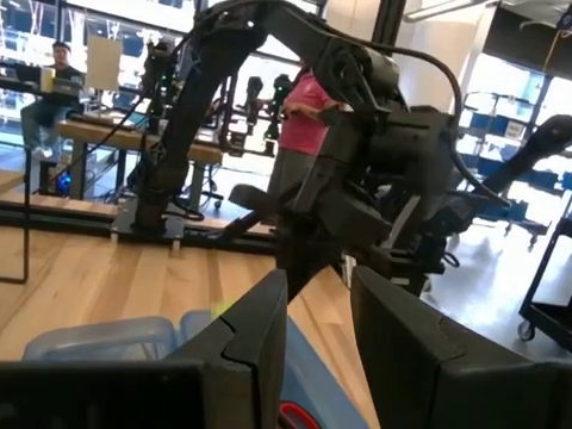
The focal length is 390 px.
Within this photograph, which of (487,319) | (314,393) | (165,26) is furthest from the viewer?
(165,26)

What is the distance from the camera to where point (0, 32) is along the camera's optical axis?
320.7 cm

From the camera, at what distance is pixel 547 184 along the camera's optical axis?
4426 mm

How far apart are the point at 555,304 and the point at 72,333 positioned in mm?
3199

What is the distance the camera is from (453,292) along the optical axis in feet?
10.223

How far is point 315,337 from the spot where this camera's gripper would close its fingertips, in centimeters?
44.2

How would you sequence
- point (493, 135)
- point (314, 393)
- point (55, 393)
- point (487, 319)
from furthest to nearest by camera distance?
point (493, 135) > point (487, 319) > point (314, 393) > point (55, 393)

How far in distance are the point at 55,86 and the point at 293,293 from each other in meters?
3.681

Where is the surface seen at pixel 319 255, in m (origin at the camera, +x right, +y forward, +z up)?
(0.033, 0.379, -0.040)

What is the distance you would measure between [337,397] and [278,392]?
1.096 ft

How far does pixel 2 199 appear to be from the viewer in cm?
68.5

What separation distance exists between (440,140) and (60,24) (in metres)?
3.890

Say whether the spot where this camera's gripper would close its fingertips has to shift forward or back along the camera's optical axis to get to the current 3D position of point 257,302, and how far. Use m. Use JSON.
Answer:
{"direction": "back", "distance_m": 0.028}

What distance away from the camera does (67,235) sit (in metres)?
0.652

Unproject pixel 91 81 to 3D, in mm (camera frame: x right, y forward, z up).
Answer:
(-1023, 2005, 697)

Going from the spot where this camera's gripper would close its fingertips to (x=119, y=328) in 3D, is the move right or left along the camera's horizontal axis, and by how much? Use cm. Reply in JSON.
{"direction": "left", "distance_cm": 18.5}

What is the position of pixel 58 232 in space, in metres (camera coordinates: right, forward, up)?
(-0.391, 0.655, -0.032)

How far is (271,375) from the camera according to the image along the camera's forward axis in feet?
0.241

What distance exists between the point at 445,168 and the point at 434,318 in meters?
0.319

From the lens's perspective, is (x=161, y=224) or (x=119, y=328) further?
(x=161, y=224)

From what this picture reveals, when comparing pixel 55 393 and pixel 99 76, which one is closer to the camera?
pixel 55 393

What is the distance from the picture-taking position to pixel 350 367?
0.477m

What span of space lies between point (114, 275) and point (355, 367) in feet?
1.184

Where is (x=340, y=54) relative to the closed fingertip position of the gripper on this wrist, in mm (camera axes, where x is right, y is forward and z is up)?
(44, 269, 177)

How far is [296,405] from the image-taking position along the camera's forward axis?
38.1cm

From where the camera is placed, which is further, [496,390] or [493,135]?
[493,135]

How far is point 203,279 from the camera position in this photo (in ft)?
2.010
